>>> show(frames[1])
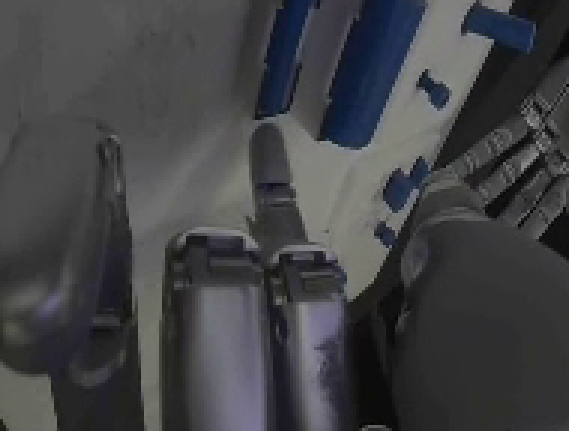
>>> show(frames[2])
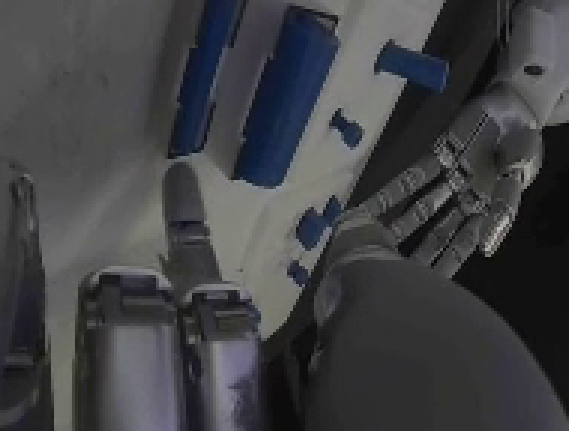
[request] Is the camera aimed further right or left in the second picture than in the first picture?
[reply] right
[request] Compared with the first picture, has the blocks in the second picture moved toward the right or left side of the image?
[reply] left
